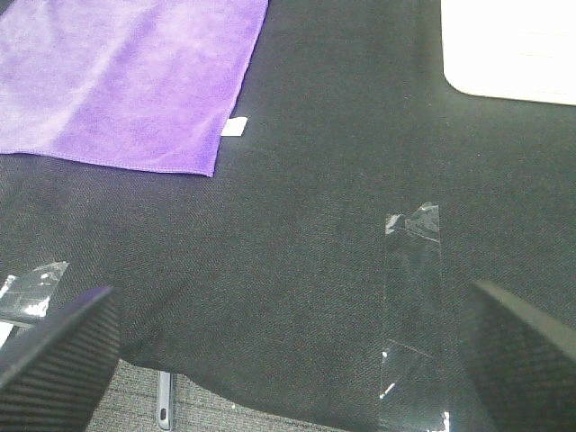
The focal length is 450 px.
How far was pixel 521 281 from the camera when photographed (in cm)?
35.6

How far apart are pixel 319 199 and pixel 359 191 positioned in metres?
0.04

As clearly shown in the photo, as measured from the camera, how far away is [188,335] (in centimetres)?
33.4

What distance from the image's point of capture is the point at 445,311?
343 mm

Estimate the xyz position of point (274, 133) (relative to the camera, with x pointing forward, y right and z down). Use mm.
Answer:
(440, -14, -65)

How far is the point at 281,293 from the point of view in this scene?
351 millimetres

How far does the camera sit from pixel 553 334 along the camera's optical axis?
0.09 meters

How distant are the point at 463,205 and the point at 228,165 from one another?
213 millimetres

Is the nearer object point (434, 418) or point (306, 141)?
point (434, 418)

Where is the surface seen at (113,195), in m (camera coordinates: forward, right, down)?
(0.401, -0.154, -0.004)

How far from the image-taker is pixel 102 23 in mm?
533

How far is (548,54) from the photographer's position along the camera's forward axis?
0.50m

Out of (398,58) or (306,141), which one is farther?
(398,58)

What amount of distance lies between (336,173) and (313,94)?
0.10 m

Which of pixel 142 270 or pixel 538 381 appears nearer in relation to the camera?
pixel 538 381

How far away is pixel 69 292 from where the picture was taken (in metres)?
0.35

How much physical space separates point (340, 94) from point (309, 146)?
0.256ft

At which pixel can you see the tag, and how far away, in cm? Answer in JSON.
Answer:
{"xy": [236, 125], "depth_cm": 44.6}
